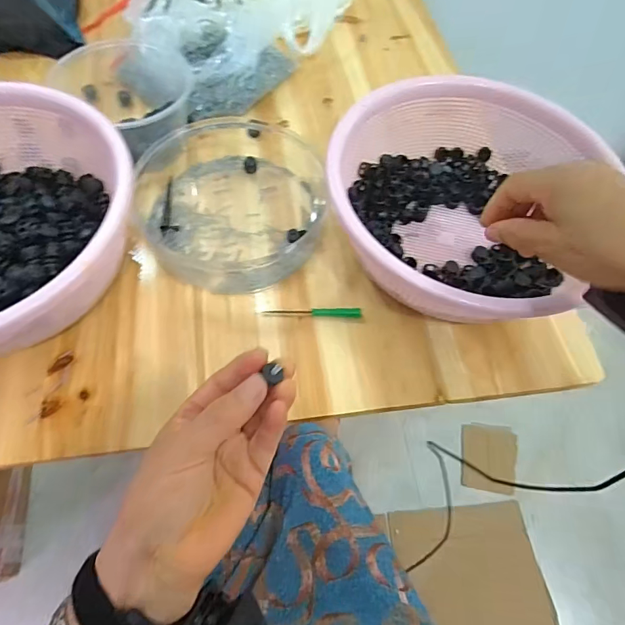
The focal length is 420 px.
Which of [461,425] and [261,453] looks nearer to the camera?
[261,453]

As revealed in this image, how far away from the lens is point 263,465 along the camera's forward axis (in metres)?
0.267

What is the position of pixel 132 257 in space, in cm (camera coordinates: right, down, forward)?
(-18.5, -5.6, 43.4)

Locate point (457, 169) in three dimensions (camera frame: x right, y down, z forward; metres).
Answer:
(0.174, -0.171, 0.504)

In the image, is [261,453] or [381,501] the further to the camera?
[381,501]

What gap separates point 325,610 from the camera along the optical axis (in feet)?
1.556

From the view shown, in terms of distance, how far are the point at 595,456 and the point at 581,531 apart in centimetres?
19.7

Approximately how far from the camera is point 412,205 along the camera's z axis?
1.571ft

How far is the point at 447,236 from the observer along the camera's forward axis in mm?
476

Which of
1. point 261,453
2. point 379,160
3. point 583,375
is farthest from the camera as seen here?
point 379,160

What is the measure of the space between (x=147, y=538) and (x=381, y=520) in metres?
0.976

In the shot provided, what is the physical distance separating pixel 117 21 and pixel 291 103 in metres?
0.302

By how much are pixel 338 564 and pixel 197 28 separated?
2.372 feet

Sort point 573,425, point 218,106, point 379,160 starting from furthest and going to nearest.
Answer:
point 573,425 → point 218,106 → point 379,160

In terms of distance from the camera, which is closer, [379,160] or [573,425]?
[379,160]

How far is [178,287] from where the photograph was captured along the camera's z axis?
42.9cm

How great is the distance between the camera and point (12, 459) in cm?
35.4

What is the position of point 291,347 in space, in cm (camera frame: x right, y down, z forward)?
(-2.1, 3.4, 40.9)

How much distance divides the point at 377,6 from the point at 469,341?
60.4cm

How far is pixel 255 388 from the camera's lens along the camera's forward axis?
0.248 metres

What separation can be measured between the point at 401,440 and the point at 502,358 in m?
0.772

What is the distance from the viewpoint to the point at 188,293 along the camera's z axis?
428 millimetres

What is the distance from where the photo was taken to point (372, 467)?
112.4 cm
